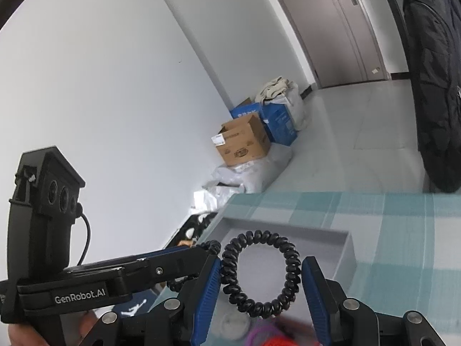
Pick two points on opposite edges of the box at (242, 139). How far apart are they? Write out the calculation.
Real size ~ 29.3 cm
Edge pixels: (218, 151), (264, 130)
Size in the image = sqrt((264 - 218)**2 + (151 - 130)**2) = 51 px
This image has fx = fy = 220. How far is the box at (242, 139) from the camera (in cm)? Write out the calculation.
Depth = focal length * real size / size in the image = 220 * 29.3 / 51 = 126.4 cm
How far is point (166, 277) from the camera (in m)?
0.128
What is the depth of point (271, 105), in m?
1.389
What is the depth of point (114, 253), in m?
0.871
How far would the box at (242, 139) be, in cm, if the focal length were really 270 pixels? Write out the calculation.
Depth = focal length * real size / size in the image = 270 * 29.3 / 51 = 155.1 cm
